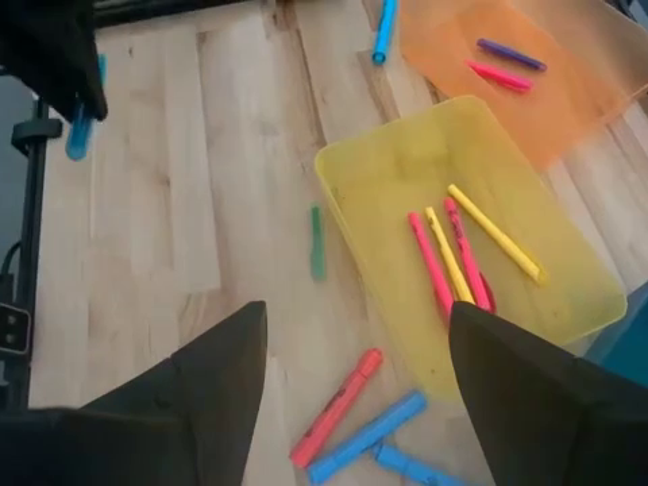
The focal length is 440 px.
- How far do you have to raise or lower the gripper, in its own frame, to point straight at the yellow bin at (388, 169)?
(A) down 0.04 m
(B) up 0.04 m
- (A) down 0.04 m
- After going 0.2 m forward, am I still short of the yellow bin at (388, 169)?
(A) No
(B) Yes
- (B) Yes
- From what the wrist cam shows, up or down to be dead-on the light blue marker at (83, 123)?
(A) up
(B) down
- (A) up
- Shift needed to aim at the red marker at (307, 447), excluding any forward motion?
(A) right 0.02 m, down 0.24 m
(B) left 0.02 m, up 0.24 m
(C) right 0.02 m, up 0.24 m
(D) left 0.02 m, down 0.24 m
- (D) left 0.02 m, down 0.24 m
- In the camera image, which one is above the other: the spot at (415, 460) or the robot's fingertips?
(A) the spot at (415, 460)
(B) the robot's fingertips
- (B) the robot's fingertips
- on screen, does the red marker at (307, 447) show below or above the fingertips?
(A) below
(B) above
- (A) below
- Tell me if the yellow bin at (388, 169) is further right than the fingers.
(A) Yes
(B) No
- (A) Yes
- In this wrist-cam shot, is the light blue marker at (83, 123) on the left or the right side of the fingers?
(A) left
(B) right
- (A) left
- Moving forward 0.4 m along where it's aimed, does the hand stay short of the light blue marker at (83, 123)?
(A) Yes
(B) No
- (B) No
